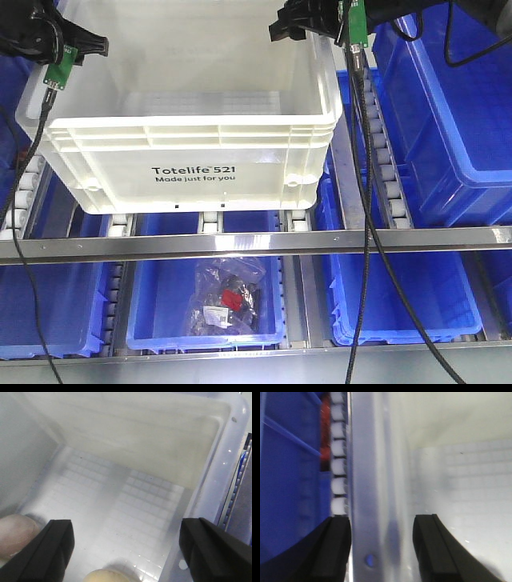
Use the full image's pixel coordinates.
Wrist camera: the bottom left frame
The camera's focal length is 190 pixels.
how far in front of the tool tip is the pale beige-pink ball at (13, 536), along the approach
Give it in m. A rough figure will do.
I'd say 0.17 metres.

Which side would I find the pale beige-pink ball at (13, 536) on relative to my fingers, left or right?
Left, that's it.

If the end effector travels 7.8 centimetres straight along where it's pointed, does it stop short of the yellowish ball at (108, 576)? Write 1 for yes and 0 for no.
1

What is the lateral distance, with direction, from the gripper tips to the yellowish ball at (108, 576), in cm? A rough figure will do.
Probably 2 centimetres left.

